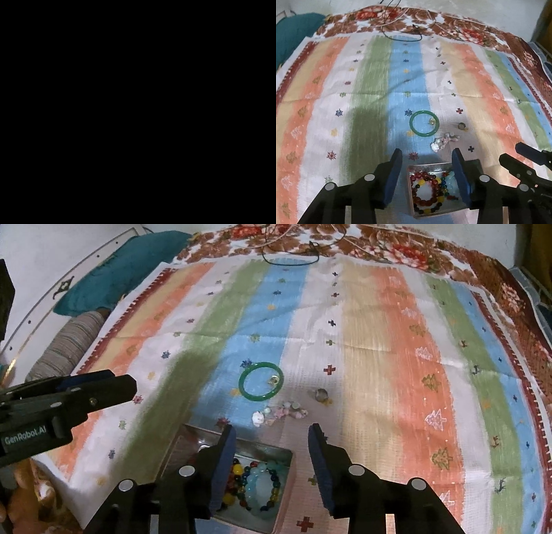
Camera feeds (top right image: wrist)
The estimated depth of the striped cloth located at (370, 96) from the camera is 36.8cm.
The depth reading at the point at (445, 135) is 32.6cm.
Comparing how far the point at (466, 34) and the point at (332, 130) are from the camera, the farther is the point at (466, 34).
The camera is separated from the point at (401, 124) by 33.2cm.
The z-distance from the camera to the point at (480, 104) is 40.1cm.
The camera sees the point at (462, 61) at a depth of 54.2cm.
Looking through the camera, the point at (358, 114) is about 32.8cm away.
